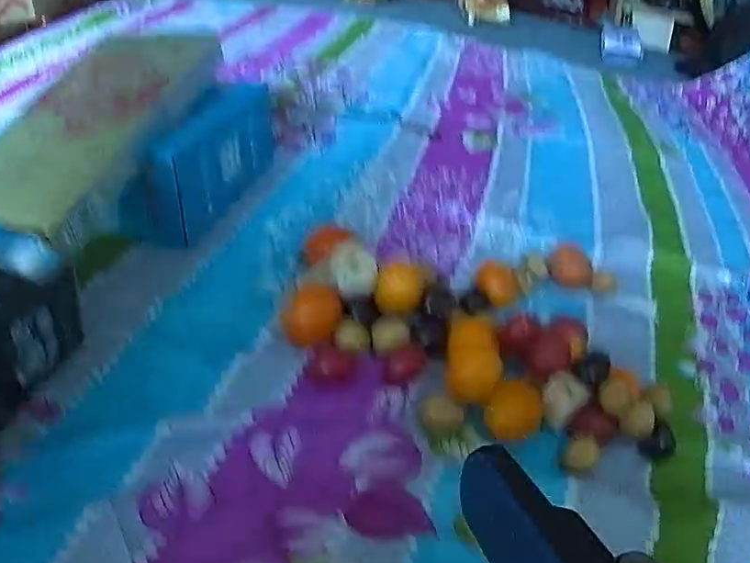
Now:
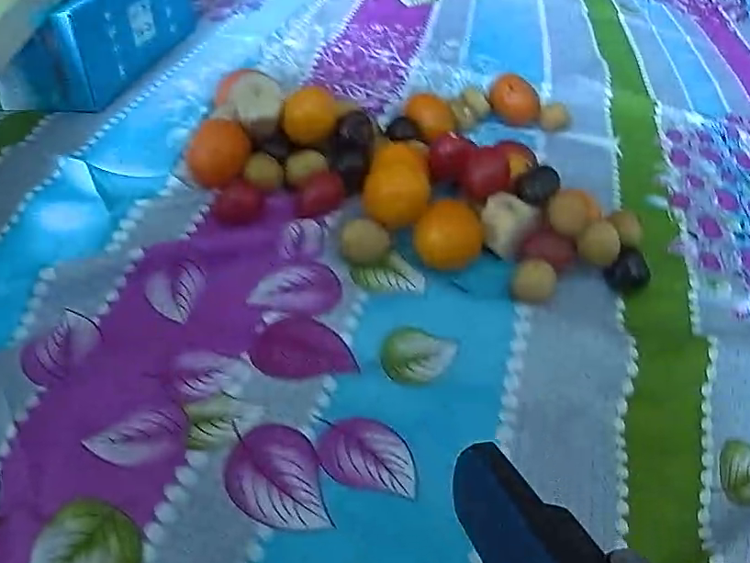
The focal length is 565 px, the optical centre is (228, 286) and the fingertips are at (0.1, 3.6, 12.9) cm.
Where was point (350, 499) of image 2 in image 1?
out of view
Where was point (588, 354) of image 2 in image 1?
[621, 519]
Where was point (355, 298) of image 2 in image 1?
[433, 466]
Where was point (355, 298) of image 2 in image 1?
[433, 467]
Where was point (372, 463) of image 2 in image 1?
out of view
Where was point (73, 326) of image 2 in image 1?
[185, 480]
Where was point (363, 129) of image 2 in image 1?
[443, 303]
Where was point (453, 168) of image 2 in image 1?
[520, 347]
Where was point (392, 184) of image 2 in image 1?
[470, 366]
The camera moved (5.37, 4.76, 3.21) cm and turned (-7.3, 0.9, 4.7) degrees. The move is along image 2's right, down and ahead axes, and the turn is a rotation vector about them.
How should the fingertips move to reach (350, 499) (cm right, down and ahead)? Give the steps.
Same point in image 1: out of view, so can't triangulate
Depth ≈ 19.6 cm
Right of the camera ≈ 4.5 cm
Down from the camera ≈ 7.9 cm
From the fingertips = (right, down, depth) - fingertips = (4.5, 7.9, 19.6) - (0.1, 3.6, 12.9) = (4.4, 4.3, 6.7) cm
Would the fingertips close on that exact spot? no
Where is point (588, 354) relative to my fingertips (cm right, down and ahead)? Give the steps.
Same point in image 1: (621, 519)
Lens distortion: too large to triangulate
Depth ≈ 21.8 cm
Right of the camera ≈ 16.4 cm
Down from the camera ≈ 3.1 cm
From the fingertips = (right, down, depth) - fingertips = (16.4, 3.1, 21.8) - (0.1, 3.6, 12.9) = (16.3, -0.5, 8.9) cm
Would the fingertips close on that exact spot? no
